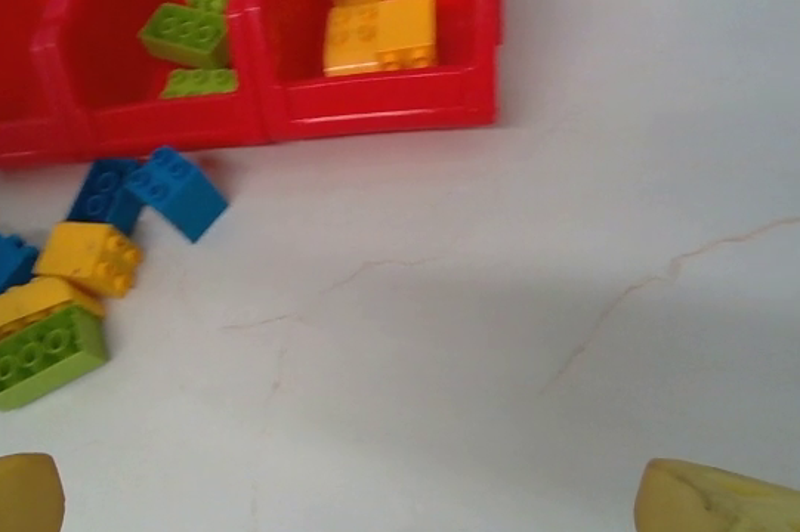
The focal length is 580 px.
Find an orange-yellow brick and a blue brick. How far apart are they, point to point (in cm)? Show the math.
Orange-yellow brick: at (86, 254), depth ≈ 31.1 cm
Blue brick: at (172, 185), depth ≈ 30.6 cm
Offset across the image ≈ 6.0 cm
Depth offset = 31.1 − 30.6 = 0.5 cm
Straight-line distance = √(offset across the image² + depth offset²) = √(6.0² + 0.5²) = 6.0 cm
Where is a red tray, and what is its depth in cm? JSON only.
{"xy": [8, 37], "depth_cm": 42.4}
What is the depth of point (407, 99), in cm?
28.3
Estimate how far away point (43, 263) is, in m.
0.316
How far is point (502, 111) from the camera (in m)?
0.316
